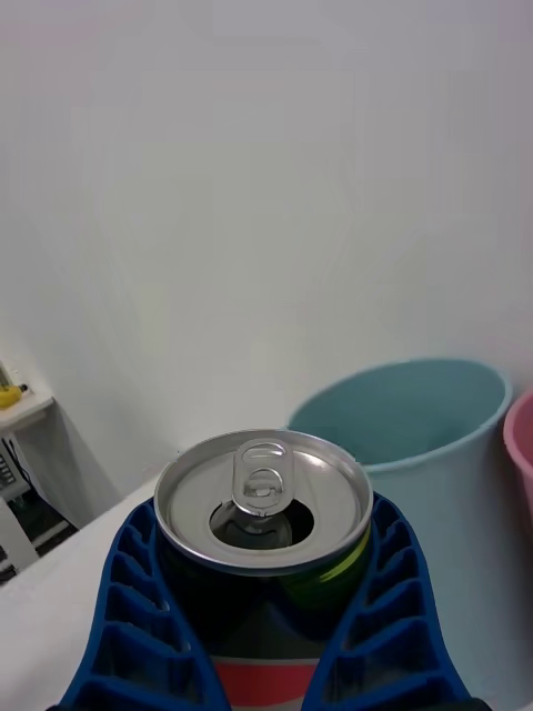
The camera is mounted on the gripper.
Question: Distance between point (77,183) and point (388,374) please
In centimetres, please. Digits only.
Answer: 59.1

Question: Distance between point (194,256) and point (58,633) please
In centimetres, please. Digits only.
Answer: 51.7

Question: Distance between point (488,492) and point (126,507) please
In centimetres, please. Digits only.
Answer: 71.4

Question: depth from camera for point (488,492)
In centimetres, please. Digits only.
Answer: 25.8

Question: Is it more than 200cm from the camera to point (126,507)? Write 1 for yes and 0 for no.
Answer: 0

Question: Point (58,633) or point (438,594), which one's closer?
Answer: point (438,594)

Question: Check whether point (194,256) lies at a greater depth than point (77,183). Write 1 for yes and 0 for no.
Answer: 0

